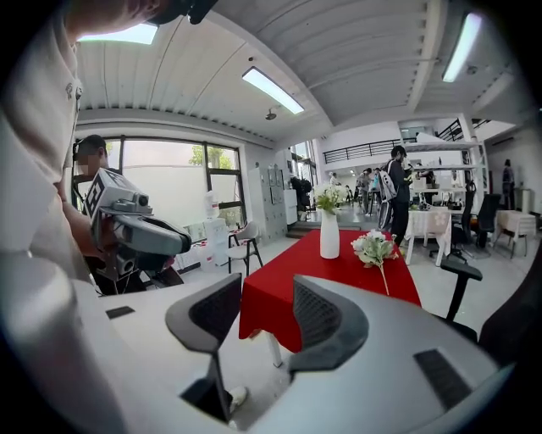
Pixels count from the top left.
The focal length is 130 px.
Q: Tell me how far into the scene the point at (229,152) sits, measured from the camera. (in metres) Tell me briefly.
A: Somewhere near 3.13 m.
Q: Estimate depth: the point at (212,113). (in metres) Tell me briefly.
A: Somewhere near 2.00 m.
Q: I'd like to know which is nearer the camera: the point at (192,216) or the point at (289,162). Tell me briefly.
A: The nearer one is the point at (192,216).
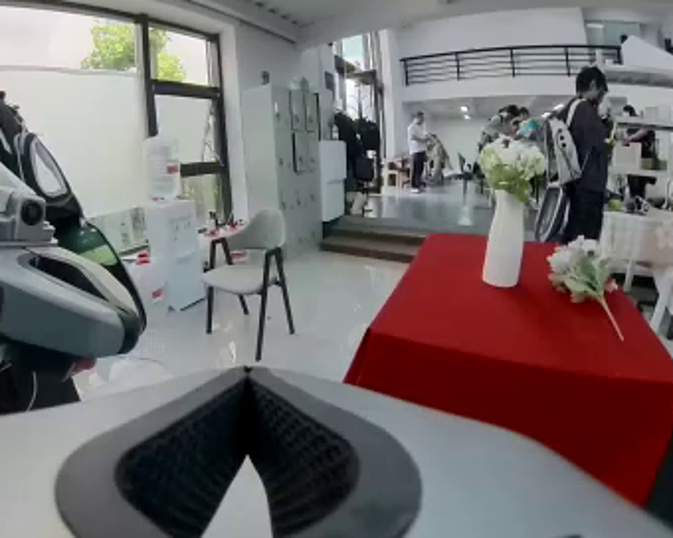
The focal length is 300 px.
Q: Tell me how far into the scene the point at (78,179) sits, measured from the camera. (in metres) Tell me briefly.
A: Somewhere near 1.76 m.
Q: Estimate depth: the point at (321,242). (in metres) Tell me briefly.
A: Somewhere near 3.75 m.
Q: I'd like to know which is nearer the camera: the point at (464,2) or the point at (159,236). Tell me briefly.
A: The nearer one is the point at (159,236).
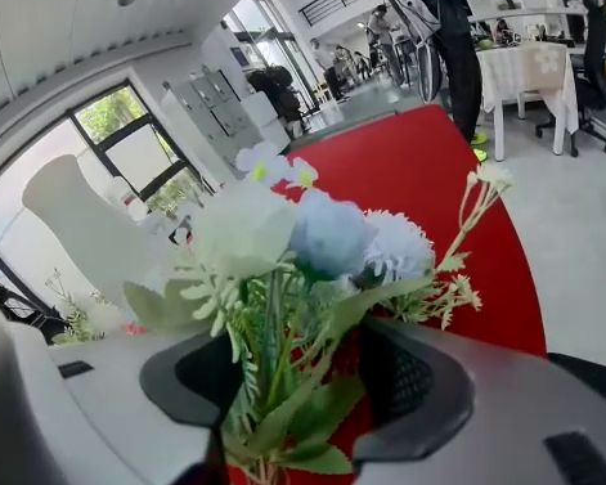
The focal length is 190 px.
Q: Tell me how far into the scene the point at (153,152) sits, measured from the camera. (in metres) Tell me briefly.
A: Somewhere near 2.21 m.
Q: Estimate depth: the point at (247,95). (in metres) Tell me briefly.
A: Somewhere near 2.51 m.
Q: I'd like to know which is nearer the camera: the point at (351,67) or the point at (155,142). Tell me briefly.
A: The nearer one is the point at (155,142).
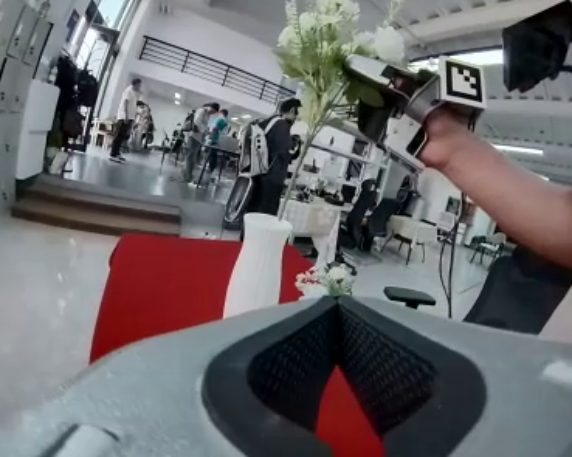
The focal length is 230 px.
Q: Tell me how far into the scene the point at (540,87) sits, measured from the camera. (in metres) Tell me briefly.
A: Somewhere near 1.49 m.
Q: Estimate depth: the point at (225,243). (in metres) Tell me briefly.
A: Somewhere near 0.89 m.
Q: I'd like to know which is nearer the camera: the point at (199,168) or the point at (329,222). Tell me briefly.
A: The nearer one is the point at (329,222).
